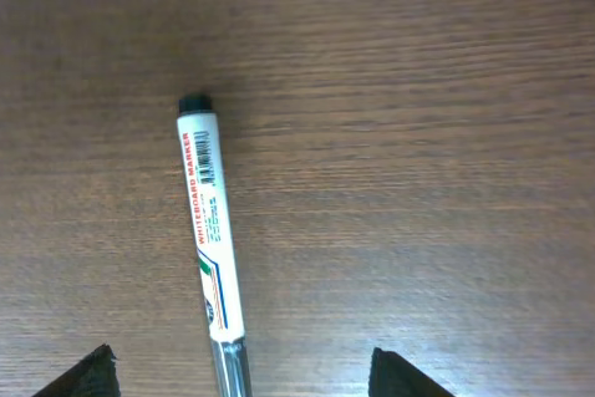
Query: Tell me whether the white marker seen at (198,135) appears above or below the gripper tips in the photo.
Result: Above
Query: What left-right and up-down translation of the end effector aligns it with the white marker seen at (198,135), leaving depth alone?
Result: 0.019 metres to the left, then 0.036 metres up
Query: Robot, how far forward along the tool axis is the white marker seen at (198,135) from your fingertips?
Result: Around 0.088 metres
